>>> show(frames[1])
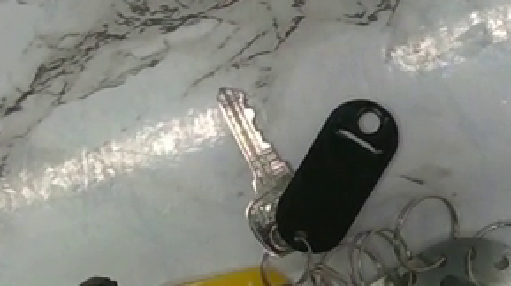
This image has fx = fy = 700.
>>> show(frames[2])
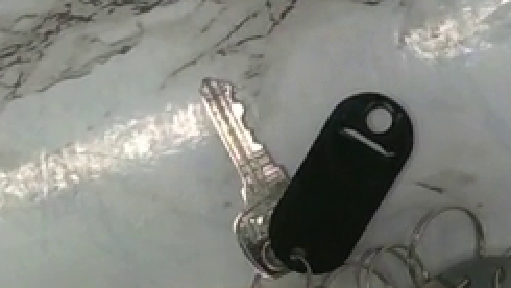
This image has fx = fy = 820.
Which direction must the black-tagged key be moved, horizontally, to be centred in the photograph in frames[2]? left
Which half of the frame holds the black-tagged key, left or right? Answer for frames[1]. right
